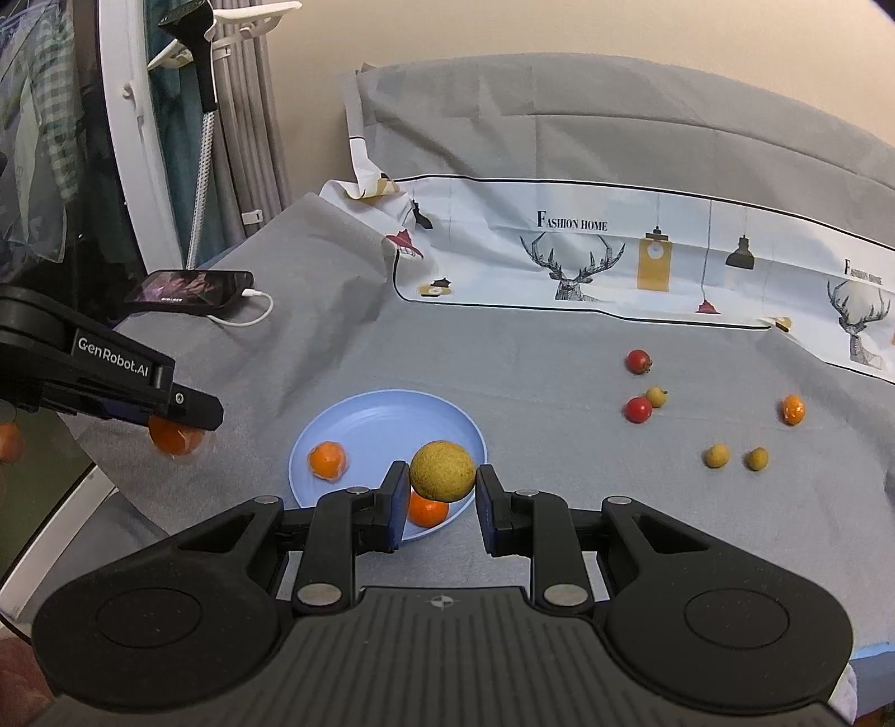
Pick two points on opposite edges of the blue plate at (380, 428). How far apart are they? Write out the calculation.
Real size ≈ 19.2 cm
Edge pixels: (289, 461), (470, 418)
Apparent size = √((470 − 289)² + (461 − 418)²) = 186 px
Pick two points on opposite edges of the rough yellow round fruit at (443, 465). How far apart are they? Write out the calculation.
Real size ≈ 2.0 cm
Edge pixels: (438, 500), (447, 441)
Apparent size = √((447 − 438)² + (500 − 441)²) = 60 px
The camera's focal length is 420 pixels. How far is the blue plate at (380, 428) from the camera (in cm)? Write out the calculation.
Depth = focal length × real size ÷ apparent size = 420 × 19.2 ÷ 186 = 43.4 cm
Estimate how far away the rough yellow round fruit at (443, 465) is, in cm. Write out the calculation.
Depth = focal length × real size ÷ apparent size = 420 × 2.0 ÷ 60 = 14.0 cm
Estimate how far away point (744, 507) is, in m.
0.338
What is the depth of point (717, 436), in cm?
41.6
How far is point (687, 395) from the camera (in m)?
0.473
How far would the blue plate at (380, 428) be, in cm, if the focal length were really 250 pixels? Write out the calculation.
Depth = focal length × real size ÷ apparent size = 250 × 19.2 ÷ 186 = 25.8 cm
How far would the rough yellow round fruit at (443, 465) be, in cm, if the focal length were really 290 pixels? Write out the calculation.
Depth = focal length × real size ÷ apparent size = 290 × 2.0 ÷ 60 = 9.7 cm
